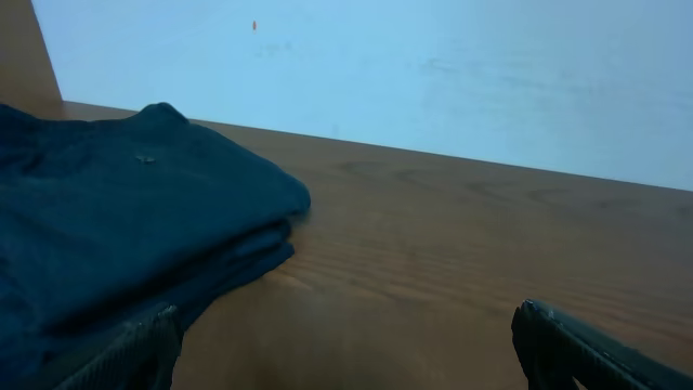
To bring the tool in line with the navy cloth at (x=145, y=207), nudge it left.
Looking down the gripper's axis, the fingertips are behind the navy cloth by 162 millimeters.
